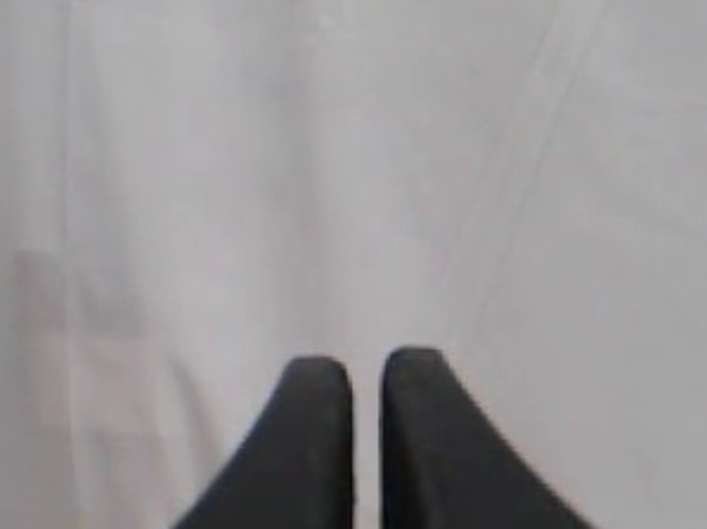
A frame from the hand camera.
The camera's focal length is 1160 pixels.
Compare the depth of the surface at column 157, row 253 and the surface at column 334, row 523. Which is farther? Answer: The surface at column 157, row 253
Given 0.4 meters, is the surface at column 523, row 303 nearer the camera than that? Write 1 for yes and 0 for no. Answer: 0
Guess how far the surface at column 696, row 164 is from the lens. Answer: 0.69 meters
